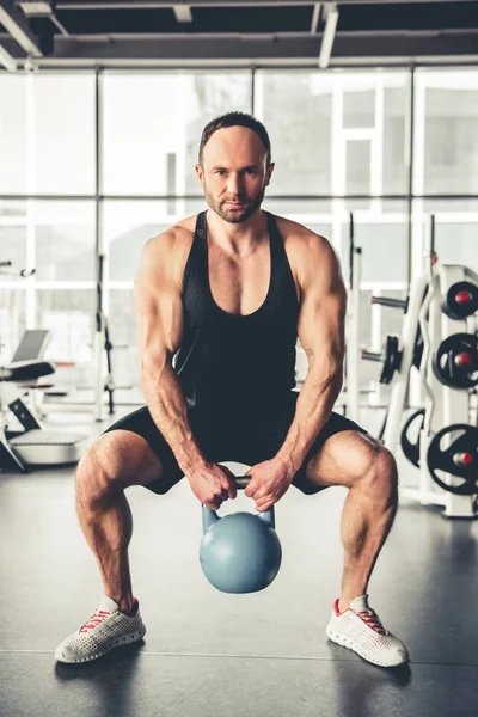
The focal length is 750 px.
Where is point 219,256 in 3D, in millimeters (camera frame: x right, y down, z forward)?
(-47, -245, 1804)

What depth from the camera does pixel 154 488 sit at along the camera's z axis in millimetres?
1779

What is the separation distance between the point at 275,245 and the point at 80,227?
6775mm

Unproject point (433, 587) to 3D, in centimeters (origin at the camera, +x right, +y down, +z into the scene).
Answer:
(56, 66, 218)

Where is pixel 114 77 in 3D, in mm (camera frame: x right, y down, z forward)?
(-1240, -2795, 7473)

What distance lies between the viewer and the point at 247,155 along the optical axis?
1675 millimetres

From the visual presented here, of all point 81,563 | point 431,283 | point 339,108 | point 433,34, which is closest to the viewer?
point 81,563

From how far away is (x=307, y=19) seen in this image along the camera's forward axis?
22.9 ft

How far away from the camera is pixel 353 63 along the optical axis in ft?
23.4

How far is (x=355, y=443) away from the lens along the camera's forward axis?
66.8 inches

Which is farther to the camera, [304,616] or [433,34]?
[433,34]

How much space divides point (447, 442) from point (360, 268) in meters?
1.69

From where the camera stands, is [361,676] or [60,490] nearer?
[361,676]

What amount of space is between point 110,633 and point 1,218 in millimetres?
6778

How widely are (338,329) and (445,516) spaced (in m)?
1.62

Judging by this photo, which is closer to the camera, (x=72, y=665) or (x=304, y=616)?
(x=72, y=665)

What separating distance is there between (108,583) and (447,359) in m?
1.80

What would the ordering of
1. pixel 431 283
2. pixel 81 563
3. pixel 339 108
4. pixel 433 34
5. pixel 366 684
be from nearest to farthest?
pixel 366 684 → pixel 81 563 → pixel 431 283 → pixel 433 34 → pixel 339 108

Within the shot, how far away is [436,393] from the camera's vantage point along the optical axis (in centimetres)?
312

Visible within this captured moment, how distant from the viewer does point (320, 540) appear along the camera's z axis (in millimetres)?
2693

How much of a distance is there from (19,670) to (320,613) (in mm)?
768

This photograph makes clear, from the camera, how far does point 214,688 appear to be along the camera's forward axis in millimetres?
1515

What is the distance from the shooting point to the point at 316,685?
154 cm
